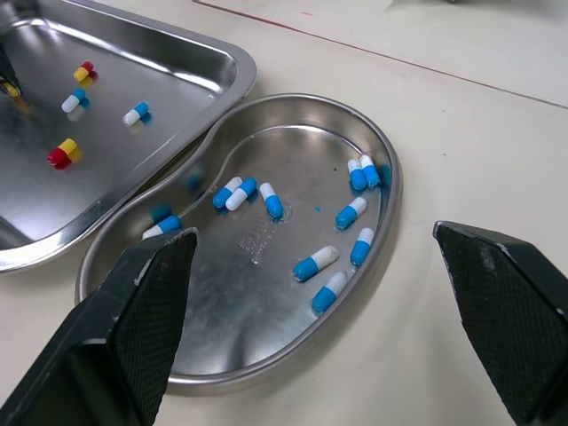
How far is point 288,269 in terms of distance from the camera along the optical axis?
167 millimetres

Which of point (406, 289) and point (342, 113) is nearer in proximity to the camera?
point (406, 289)

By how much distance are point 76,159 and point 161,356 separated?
7.73 inches

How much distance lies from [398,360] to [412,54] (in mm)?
237

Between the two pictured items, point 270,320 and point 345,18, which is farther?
point 345,18

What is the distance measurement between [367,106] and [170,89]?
0.148m

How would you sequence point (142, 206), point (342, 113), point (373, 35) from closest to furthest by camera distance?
point (142, 206) → point (342, 113) → point (373, 35)

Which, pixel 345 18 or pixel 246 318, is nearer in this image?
pixel 246 318

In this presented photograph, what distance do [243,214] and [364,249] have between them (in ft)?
0.220

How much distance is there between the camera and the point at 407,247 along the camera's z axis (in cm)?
17.0

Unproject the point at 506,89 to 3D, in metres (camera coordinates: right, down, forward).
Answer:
(0.157, -0.088, 0.242)

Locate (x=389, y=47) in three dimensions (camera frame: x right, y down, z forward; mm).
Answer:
(86, -136, 282)

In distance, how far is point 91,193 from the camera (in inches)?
8.07

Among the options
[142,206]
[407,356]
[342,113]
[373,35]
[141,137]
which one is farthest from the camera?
[373,35]

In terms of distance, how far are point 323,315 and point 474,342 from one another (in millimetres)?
59

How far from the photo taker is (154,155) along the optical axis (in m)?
0.189

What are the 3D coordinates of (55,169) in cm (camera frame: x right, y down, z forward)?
(-14.6, -2.8, 21.8)

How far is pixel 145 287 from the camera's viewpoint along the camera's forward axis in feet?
0.220

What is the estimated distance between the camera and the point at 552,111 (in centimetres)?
22.6

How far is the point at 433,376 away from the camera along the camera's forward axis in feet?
0.435

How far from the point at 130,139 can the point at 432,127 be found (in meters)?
0.199

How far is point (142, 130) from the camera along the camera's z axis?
0.237m

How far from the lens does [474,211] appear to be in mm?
179
